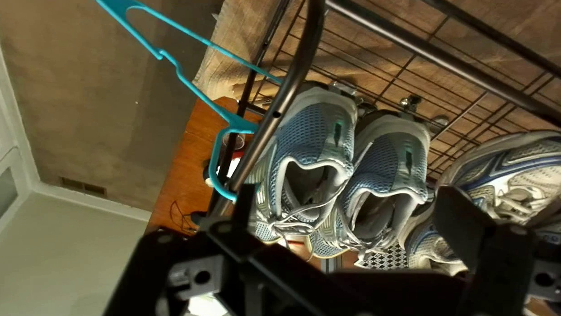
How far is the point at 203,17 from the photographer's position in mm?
1438

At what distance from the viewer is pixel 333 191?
339mm

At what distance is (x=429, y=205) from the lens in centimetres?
46.5

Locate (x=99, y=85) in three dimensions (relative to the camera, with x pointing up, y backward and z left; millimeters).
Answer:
(384, -1770, 963)

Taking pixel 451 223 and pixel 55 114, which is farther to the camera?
pixel 55 114

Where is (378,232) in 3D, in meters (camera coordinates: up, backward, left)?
(-0.084, -0.372, -0.111)

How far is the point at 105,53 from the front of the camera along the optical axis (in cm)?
162.4

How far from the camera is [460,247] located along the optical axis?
0.449 feet

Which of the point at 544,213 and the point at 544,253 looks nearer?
the point at 544,253

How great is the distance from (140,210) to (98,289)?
629mm

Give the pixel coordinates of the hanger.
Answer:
(236, 124)

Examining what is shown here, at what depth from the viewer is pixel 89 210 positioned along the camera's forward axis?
8.207 ft

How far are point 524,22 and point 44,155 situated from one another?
263.8 centimetres

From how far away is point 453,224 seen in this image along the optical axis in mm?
141

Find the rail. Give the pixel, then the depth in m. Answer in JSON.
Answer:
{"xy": [291, 88], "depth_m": 0.240}

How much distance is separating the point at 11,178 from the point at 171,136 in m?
1.12

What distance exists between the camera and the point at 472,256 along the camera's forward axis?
12.9cm

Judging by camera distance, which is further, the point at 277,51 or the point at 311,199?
the point at 277,51

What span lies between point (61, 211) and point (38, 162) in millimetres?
392
